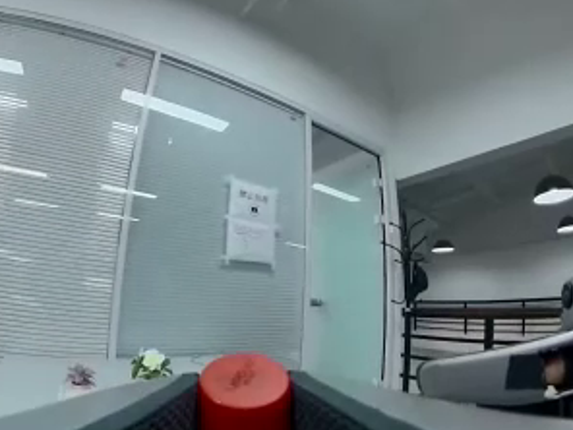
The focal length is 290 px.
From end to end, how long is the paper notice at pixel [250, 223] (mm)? 452 millimetres.
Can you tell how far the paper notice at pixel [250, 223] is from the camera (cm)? 163.3 centimetres.
